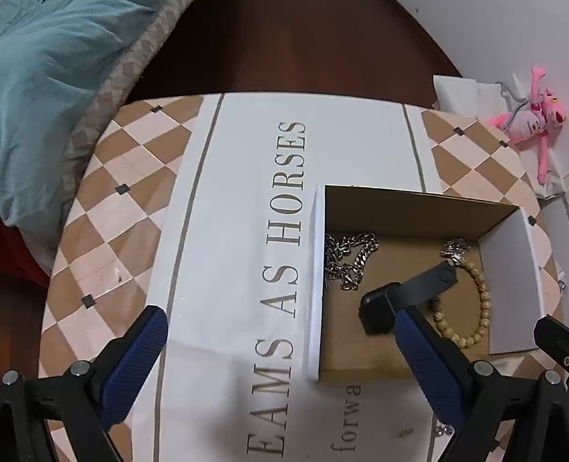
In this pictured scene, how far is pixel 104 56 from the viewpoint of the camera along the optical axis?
31.8 cm

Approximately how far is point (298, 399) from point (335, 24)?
165.0cm

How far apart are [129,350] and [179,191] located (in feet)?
0.680

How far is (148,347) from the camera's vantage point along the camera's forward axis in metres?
0.090

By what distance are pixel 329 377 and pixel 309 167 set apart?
19.5cm

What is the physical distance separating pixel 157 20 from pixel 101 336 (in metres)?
0.638

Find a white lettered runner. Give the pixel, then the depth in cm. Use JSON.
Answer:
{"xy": [268, 235], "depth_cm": 24.5}

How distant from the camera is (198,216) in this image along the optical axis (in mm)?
252

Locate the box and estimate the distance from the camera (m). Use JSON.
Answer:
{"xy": [317, 282], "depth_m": 0.156}

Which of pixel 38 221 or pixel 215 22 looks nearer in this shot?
pixel 38 221

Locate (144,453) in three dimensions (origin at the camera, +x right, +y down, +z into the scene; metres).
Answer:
(-0.114, 0.186, 0.162)

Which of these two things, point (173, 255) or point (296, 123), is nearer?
point (173, 255)

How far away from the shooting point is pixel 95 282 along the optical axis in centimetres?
22.2

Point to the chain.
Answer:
[347, 259]

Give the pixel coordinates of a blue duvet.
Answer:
[21, 72]

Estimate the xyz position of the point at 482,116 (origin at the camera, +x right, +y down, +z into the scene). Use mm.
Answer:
(615, -350, 679)

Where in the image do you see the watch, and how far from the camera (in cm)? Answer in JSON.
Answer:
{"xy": [407, 296], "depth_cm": 17.4}

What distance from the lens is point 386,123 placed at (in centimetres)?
30.3

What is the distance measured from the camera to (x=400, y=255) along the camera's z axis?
236 millimetres

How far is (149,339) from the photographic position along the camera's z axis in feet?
0.301

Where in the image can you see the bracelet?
[470,305]

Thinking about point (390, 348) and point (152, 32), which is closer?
point (390, 348)

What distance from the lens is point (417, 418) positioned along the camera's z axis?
0.587 feet
